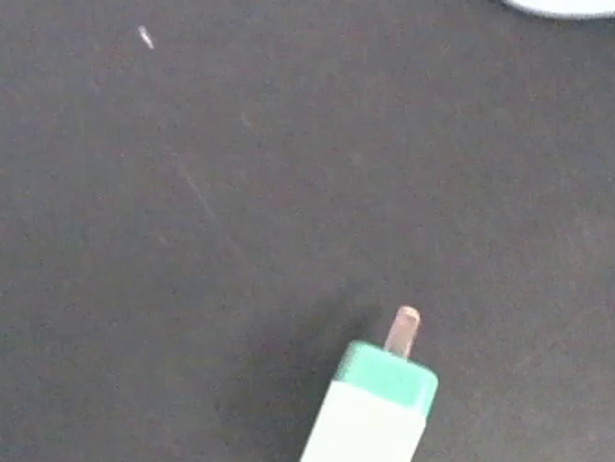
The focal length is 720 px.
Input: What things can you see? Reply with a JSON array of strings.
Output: ["green-and-white plug", "dark surface", "white object with a curved edge, partly in view"]
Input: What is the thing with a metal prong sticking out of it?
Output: A plug or charger
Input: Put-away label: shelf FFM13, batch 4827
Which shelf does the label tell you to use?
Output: The label says shelf FFM13.
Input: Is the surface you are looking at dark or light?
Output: Dark
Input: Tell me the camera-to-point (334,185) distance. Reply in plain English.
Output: Roughly 249 mm from the viewpoint.
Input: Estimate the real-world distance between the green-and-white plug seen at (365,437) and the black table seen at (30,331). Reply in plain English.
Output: It comes to 116 mm.
